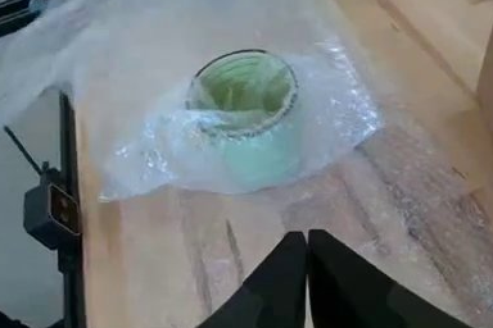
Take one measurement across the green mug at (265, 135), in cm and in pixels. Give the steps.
Actual size: about 12.3 cm
Opposite edges: (222, 56), (289, 179)
Apparent size = sqrt((289 - 222)^2 + (179 - 56)^2) = 140 px
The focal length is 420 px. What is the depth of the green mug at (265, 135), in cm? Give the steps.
Depth = focal length * actual size / apparent size = 420 * 12.3 / 140 = 36.9 cm
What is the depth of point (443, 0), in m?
0.513
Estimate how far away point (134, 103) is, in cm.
50.9
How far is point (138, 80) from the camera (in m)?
0.533
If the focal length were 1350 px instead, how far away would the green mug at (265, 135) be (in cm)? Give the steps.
Depth = focal length * actual size / apparent size = 1350 * 12.3 / 140 = 118.6 cm
